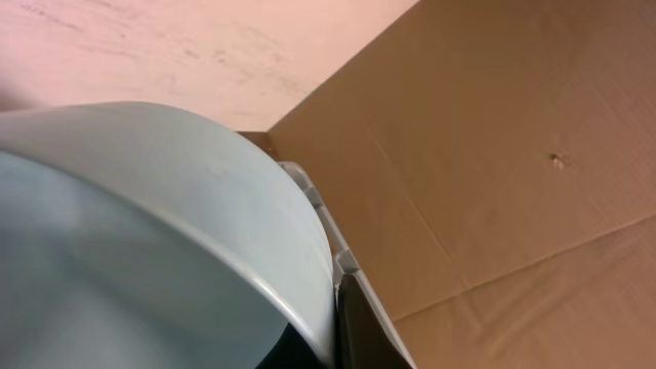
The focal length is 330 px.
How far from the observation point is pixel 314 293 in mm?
76

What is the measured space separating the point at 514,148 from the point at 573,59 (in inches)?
5.10

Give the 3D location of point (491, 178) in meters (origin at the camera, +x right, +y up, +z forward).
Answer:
(0.241, 0.006, 0.479)

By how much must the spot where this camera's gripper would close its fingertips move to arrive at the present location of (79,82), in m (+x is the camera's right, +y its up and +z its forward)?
(-0.217, 0.124, 0.198)

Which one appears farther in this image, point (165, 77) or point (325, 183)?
point (325, 183)

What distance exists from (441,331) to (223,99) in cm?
48.5

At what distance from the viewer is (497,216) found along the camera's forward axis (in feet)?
1.571

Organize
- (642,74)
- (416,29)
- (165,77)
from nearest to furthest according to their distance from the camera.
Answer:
(165,77) → (642,74) → (416,29)

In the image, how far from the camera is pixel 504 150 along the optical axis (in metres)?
0.468

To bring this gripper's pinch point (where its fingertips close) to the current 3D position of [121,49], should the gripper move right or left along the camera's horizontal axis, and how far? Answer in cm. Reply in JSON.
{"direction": "left", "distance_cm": 17.7}

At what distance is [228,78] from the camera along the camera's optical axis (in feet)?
1.376

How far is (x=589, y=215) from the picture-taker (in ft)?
1.410

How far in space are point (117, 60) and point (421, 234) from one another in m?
0.458

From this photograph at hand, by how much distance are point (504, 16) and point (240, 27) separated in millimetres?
360

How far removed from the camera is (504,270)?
0.480 metres

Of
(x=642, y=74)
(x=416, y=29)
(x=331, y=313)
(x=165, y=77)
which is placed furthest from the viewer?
(x=416, y=29)

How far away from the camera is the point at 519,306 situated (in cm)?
47.5

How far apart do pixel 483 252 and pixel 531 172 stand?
0.435 ft

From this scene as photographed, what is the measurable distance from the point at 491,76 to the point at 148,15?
430mm

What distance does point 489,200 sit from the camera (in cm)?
48.2

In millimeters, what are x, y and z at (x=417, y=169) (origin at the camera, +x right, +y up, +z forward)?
(148, 21, 527)

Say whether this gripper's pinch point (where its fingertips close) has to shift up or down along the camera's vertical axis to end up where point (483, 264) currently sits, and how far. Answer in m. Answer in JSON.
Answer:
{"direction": "down", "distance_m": 0.087}

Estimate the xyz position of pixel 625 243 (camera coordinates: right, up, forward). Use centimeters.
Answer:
(38.1, -7.6, 41.6)

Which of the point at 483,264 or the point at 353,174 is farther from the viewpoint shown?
the point at 353,174

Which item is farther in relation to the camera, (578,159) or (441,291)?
(441,291)

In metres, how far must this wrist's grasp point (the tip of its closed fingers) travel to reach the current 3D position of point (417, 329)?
0.521

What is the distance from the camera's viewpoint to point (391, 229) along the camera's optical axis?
556mm
